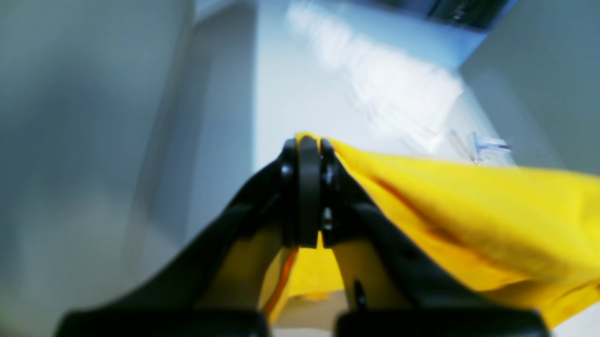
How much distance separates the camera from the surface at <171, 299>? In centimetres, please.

4.9 cm.

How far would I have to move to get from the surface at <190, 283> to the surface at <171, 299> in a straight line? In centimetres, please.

0.4 cm.

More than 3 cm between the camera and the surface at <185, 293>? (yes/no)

Yes.

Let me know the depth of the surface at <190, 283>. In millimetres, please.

52 mm.

